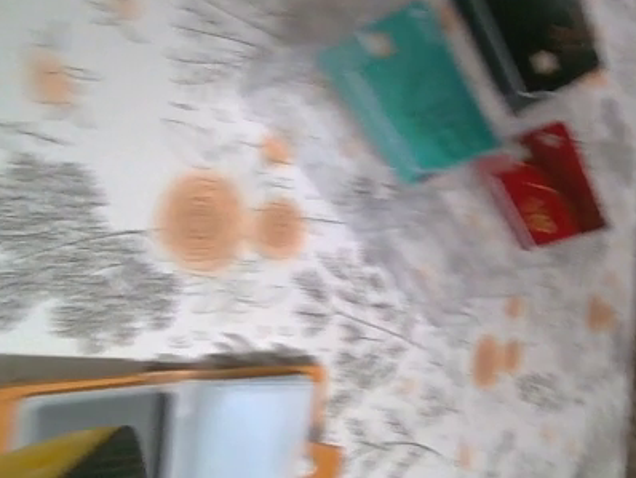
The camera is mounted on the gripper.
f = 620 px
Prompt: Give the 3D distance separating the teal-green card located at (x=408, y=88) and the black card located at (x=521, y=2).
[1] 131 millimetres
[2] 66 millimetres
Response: 2

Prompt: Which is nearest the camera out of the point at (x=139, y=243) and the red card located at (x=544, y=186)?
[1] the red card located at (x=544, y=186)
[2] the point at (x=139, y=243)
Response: 2

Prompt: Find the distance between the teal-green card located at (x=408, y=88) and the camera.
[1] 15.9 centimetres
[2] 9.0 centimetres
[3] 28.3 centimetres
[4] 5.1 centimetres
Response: 3

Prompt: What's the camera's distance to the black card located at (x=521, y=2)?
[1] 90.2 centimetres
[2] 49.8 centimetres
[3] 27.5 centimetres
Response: 3

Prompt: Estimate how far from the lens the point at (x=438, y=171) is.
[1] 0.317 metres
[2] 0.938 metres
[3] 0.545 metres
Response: 1

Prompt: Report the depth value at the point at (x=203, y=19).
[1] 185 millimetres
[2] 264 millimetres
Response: 2

